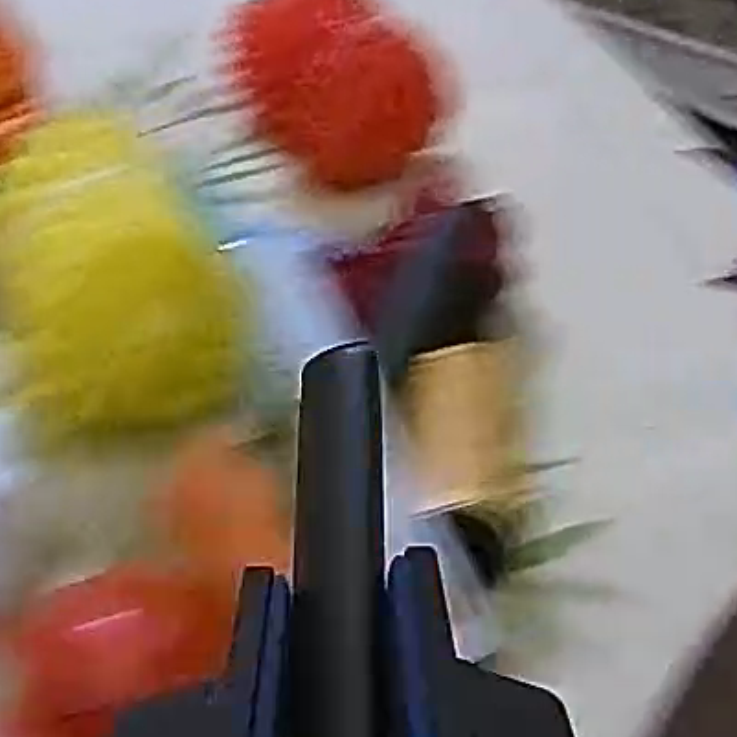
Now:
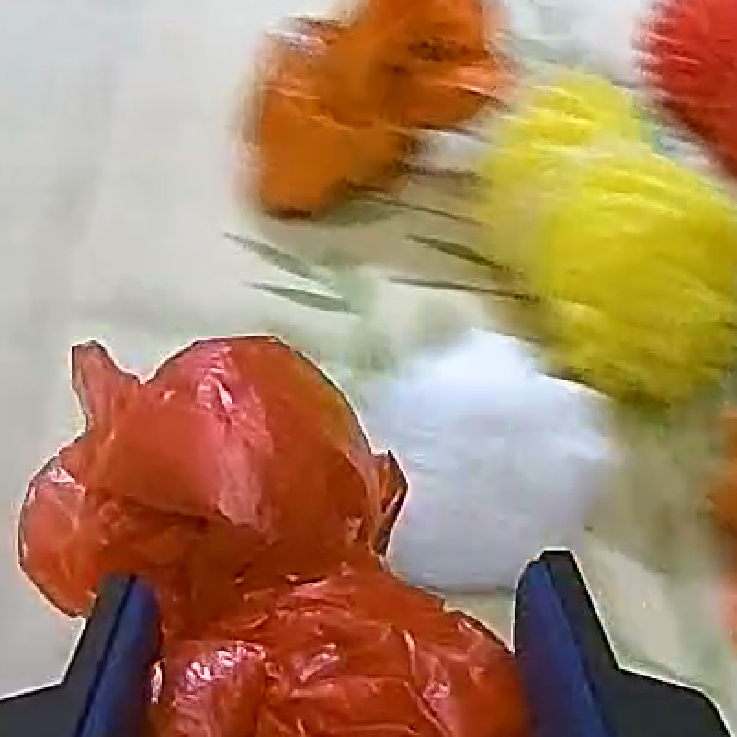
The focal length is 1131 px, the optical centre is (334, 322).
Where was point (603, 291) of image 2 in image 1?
[65, 321]
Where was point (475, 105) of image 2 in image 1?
[6, 153]
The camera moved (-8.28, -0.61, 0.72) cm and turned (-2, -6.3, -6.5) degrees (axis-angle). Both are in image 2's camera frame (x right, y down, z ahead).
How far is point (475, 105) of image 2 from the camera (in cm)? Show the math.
Match in image 1: (6, 153)
Lens distortion: too large to triangulate
Estimated depth ≈ 28.0 cm
